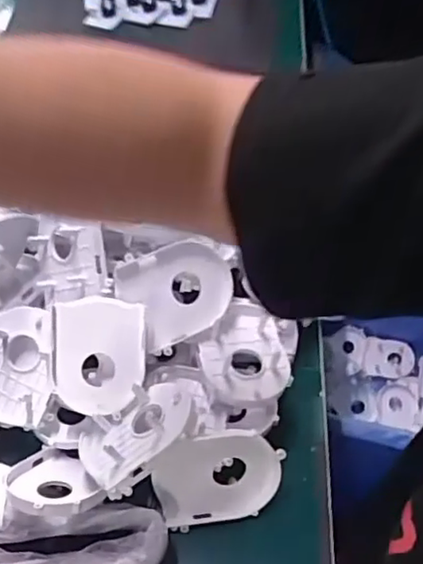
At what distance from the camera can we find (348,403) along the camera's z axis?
38.42 inches

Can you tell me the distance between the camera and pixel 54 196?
298mm

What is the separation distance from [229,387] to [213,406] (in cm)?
2.0

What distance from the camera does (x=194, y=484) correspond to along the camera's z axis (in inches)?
15.92

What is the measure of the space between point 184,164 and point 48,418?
0.689 ft

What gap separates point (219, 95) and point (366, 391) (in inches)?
28.60

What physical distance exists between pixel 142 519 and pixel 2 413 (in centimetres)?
12.9

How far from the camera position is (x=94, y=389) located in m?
0.42

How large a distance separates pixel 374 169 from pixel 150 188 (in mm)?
104

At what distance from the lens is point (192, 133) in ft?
1.04

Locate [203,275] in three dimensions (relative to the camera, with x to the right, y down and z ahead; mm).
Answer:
(-7, -2, 470)

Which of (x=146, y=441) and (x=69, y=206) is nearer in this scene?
(x=69, y=206)

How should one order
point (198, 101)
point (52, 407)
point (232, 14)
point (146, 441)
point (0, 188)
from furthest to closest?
1. point (232, 14)
2. point (52, 407)
3. point (146, 441)
4. point (198, 101)
5. point (0, 188)

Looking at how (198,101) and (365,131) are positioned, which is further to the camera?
(198,101)

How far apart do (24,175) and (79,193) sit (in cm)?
2.9

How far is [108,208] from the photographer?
0.32 meters

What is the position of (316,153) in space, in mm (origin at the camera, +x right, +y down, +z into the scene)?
(43, -51, 291)

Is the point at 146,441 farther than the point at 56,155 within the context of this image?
Yes

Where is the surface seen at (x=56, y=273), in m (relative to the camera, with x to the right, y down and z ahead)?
(-0.119, -0.006, 0.478)

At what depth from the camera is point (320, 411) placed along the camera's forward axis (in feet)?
1.56

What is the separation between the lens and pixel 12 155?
284mm

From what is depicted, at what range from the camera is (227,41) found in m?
1.20

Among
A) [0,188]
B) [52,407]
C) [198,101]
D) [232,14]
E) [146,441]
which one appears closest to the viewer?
[0,188]
